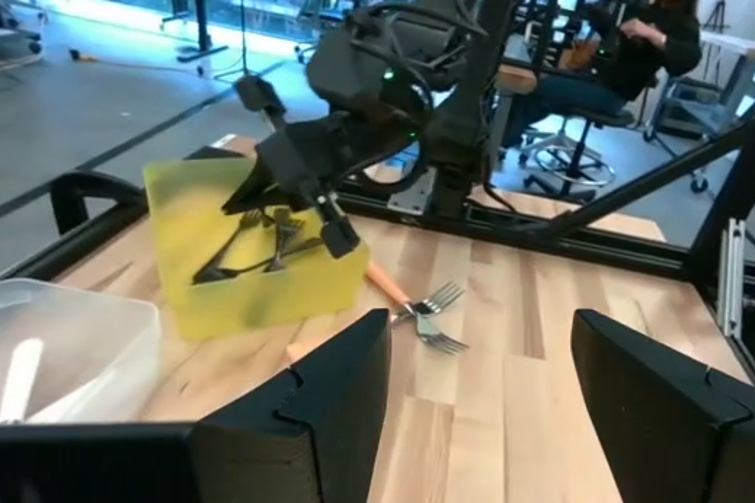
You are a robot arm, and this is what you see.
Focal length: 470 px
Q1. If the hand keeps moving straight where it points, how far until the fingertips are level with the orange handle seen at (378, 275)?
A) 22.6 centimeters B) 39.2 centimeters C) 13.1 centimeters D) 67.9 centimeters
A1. B)

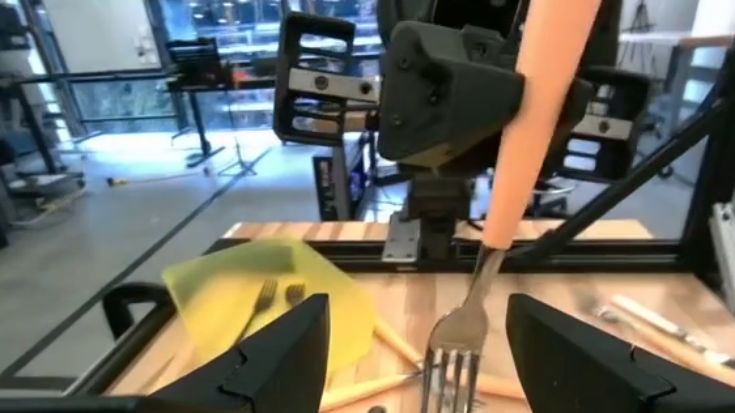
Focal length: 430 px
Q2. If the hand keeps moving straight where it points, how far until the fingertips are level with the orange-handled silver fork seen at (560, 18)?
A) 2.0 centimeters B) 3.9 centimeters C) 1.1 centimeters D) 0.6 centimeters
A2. B)

